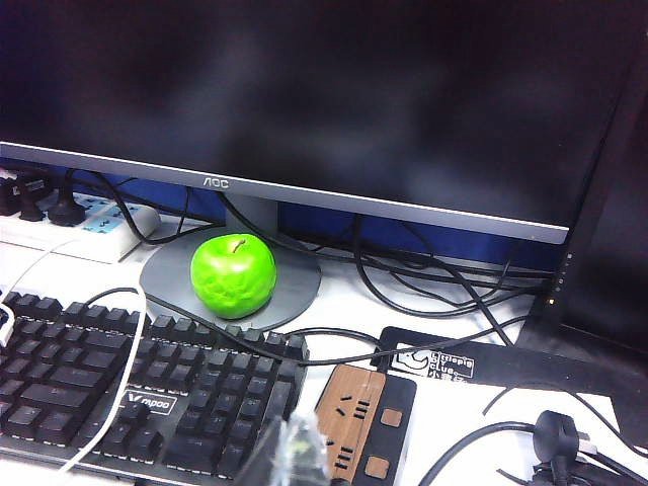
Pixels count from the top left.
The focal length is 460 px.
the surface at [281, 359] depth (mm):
376
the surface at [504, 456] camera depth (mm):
354
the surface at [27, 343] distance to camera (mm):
374
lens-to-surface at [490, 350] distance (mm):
446
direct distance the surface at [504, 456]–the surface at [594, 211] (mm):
206
